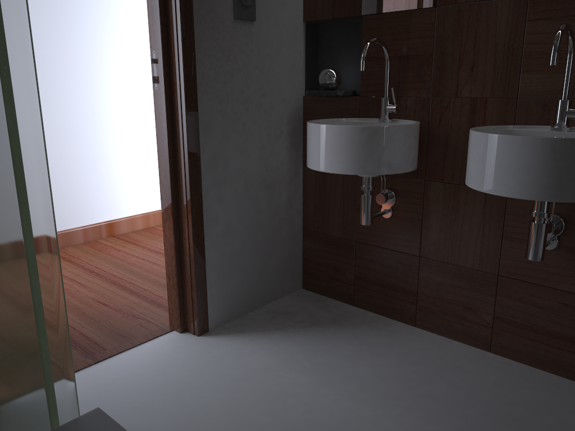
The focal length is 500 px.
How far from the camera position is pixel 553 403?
1.61 meters

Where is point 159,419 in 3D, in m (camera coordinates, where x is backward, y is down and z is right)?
(-1.54, 0.63, -0.40)

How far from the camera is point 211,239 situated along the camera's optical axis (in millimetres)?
2017

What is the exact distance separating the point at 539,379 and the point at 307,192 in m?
1.22

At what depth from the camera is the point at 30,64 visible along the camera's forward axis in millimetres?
716

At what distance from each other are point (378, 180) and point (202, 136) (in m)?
0.75

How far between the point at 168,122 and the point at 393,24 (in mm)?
940

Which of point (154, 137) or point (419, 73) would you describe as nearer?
point (419, 73)

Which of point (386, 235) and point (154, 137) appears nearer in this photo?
point (386, 235)

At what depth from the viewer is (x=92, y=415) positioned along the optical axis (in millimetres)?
855

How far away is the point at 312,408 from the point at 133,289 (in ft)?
4.23

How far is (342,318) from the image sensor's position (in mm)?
2204

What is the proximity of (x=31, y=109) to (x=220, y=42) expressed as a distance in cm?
127

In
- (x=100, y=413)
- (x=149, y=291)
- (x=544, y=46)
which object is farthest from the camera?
(x=149, y=291)

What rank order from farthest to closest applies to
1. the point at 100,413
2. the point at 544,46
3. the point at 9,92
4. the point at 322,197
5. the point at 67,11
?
the point at 67,11, the point at 322,197, the point at 544,46, the point at 100,413, the point at 9,92

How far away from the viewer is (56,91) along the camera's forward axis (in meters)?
3.00

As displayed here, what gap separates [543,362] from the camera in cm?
178

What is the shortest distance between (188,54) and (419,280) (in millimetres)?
1267

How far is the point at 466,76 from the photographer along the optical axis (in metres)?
1.77

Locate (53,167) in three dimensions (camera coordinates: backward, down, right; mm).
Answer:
(-3061, -295, -1441)

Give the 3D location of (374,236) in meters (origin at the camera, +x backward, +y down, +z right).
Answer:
(-2.17, 0.09, 0.38)

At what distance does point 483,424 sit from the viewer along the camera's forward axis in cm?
151

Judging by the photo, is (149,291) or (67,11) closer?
(149,291)
